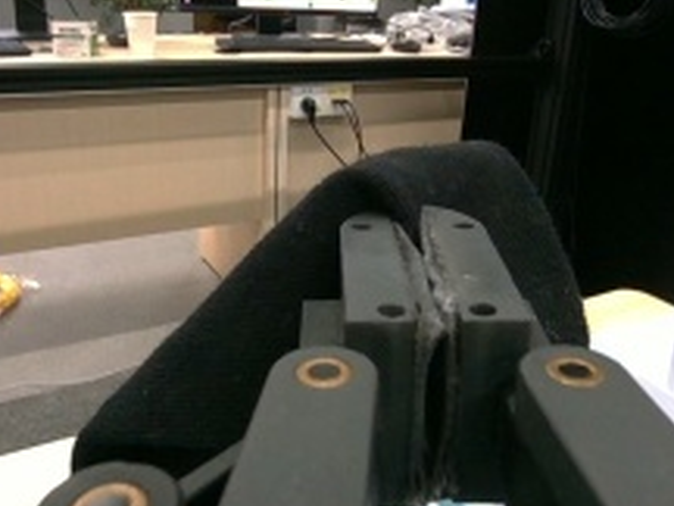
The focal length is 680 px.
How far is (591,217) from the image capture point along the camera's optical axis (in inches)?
56.91

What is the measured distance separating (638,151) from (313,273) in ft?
4.457

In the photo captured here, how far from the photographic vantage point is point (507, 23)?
4.390 feet

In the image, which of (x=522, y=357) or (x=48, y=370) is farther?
(x=48, y=370)

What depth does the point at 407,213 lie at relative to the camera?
0.403 feet

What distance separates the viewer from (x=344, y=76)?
1.284m

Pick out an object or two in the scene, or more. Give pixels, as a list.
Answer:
- cloth [316,295]

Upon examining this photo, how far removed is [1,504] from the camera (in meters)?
0.411

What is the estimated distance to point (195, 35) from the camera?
183.6cm

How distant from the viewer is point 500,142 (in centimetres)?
146.3

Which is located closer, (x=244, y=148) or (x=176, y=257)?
(x=244, y=148)

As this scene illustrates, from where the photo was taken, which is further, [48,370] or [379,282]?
[48,370]

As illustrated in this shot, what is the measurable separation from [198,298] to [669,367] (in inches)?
66.59

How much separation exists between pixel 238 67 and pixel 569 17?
659 mm

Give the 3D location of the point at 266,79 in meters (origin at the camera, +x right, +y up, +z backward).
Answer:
(-0.126, 0.315, -1.215)

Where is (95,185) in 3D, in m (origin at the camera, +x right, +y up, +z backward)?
(-0.544, 0.153, -1.531)

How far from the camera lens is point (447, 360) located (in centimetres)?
8.3

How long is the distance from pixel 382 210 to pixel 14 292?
205.6 centimetres
